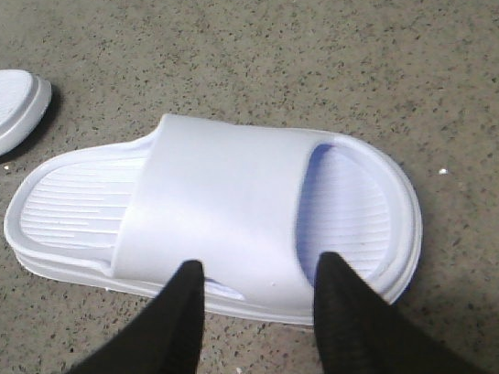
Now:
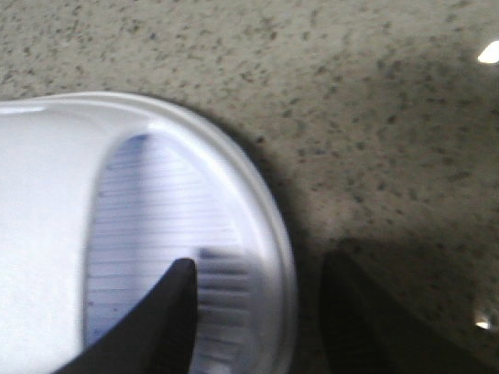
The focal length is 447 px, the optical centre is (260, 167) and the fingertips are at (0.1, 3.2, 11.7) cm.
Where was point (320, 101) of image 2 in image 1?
[443, 144]
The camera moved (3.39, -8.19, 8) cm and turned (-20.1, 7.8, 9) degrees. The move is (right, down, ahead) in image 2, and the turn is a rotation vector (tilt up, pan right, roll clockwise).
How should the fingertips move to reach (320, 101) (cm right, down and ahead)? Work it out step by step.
Same point in image 1: (443, 144)
Lens distortion: small
With the camera's turn undone = (443, 144) rotated by (20.1, -7.8, -9) degrees = (370, -44)
Shift in y = -44 - 101 = -145 px
Pixels from centre = -44 - 167 = -211 px
Depth = (focal length * move down - pixels from centre * move ahead) / shift = (447 * (-8.19) - (-211) * 8) / (-145) = (-3660.93 - (-1688)) / (-145) = -1972.93 / (-145) = 13.6 cm
Right of the camera = (x - centre x) * depth / focal length = (320 - 260) * 13.6 / 447 = 1.8 cm
Down from the camera = (y - centre y) * depth / focal length = (101 - 167) * 13.6 / 447 = -2.0 cm
Offset = (right, down, depth) - fingertips = (1.8, -2.0, 13.6) - (0.1, 3.2, 11.7) = (1.7, -5.2, 1.9) cm
Is that point where the fingertips would close? no
